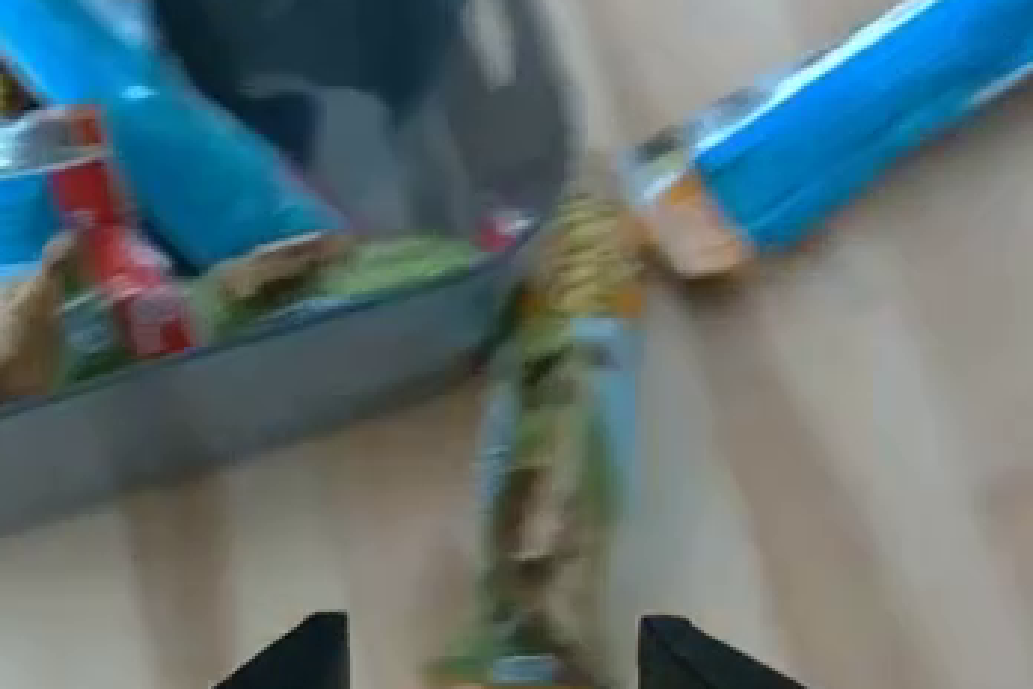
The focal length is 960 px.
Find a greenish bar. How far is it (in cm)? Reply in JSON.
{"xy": [553, 509], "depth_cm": 18.2}
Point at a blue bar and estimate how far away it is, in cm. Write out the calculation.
Pixel: (906, 93)
Edge pixels: (869, 26), (932, 137)
Size in the image = √((932 - 869)² + (137 - 26)²) = 128 px
Real size ≈ 2.7 cm
Depth = focal length · real size / size in the image = 960 · 2.7 / 128 = 20.2 cm
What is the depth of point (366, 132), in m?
0.225
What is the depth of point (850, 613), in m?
0.197
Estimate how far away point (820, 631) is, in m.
0.197
